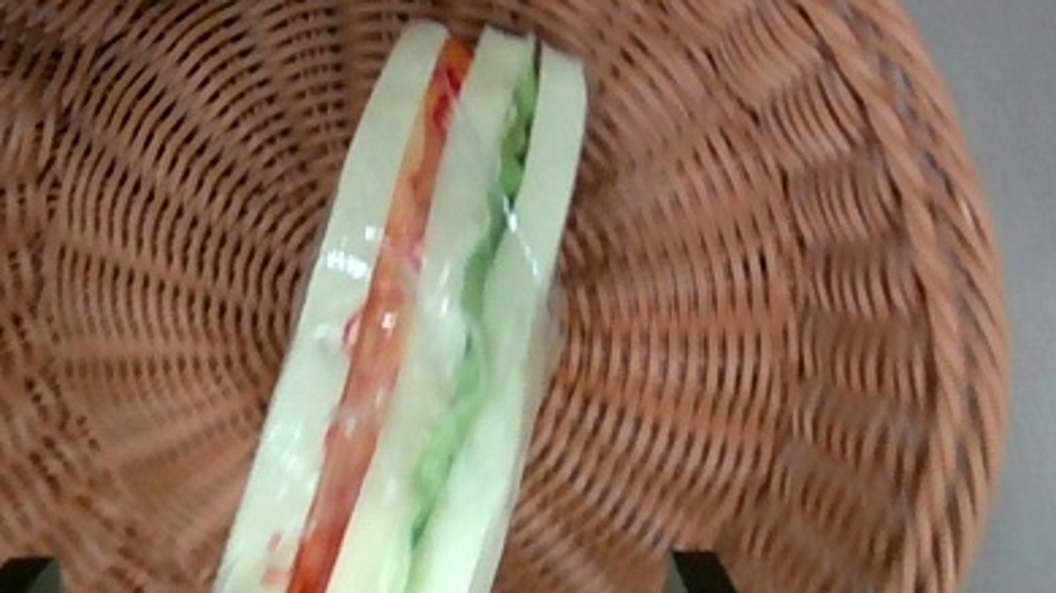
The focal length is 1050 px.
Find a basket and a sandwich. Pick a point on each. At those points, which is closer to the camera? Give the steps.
Basket: pixel (131, 36), depth ≈ 29.0 cm
Sandwich: pixel (358, 564), depth ≈ 18.6 cm
Comparison: 18.6 < 29.0
Closer to the camera: sandwich
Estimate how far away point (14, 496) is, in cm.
29.7
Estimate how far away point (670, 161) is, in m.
0.268
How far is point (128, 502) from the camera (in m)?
0.311
